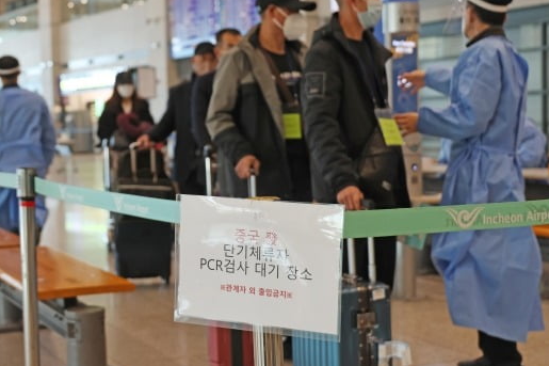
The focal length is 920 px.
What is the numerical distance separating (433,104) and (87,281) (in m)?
9.15

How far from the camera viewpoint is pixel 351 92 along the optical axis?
11.5ft

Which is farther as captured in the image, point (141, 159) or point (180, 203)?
point (141, 159)

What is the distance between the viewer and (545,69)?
10682 mm

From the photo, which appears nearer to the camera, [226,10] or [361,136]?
[361,136]

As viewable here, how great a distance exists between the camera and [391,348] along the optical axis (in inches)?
111

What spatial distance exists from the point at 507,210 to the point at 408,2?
355 centimetres

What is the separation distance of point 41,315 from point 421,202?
2.69 metres

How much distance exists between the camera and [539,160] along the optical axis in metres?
6.76

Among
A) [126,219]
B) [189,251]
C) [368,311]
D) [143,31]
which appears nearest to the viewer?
[189,251]

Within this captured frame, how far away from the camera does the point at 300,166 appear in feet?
14.1

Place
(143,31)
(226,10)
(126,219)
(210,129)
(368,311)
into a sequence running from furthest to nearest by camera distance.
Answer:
(143,31), (226,10), (126,219), (210,129), (368,311)

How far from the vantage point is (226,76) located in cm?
420

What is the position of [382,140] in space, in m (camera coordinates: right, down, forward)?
(0.41, -0.16, 3.47)

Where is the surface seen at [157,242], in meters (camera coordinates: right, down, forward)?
(-0.75, 0.38, 5.86)

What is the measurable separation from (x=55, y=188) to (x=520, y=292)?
1801 mm

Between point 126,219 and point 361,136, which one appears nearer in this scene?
point 361,136

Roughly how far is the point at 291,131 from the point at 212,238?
2.26 metres

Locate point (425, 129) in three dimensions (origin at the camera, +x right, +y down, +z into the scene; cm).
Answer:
(59, -21, 360)

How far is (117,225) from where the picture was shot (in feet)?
18.8

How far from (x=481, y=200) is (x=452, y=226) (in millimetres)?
1332

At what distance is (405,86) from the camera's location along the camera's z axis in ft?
12.7

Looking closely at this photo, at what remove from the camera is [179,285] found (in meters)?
2.03
